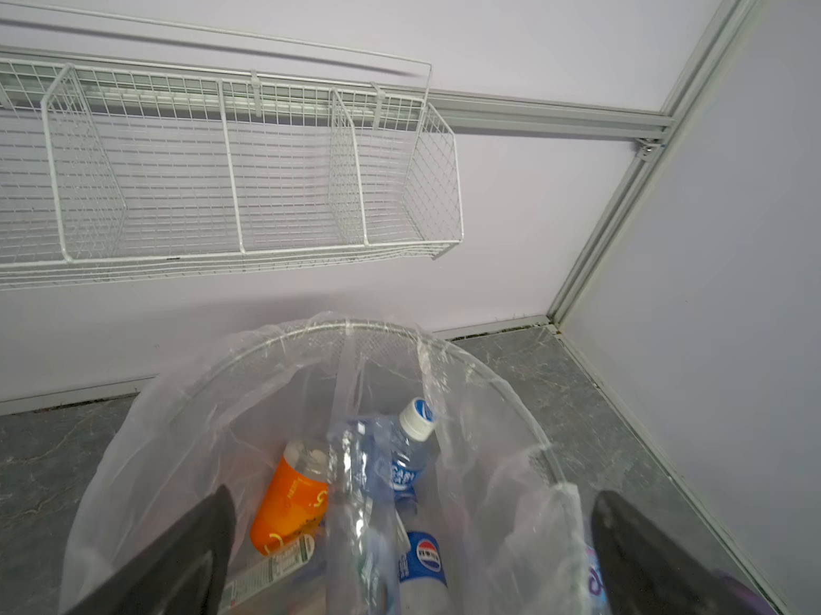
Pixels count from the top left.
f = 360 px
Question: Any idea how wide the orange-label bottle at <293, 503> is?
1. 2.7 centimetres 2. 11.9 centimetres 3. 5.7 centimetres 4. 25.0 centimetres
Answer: 3

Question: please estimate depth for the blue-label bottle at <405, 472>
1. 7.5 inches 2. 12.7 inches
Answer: 2

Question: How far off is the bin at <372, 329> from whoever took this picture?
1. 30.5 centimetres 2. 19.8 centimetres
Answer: 1

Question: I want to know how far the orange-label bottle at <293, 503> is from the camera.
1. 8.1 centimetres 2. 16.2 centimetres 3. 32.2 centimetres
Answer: 3

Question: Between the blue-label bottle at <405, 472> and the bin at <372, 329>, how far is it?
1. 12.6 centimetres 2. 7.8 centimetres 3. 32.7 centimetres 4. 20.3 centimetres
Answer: 1

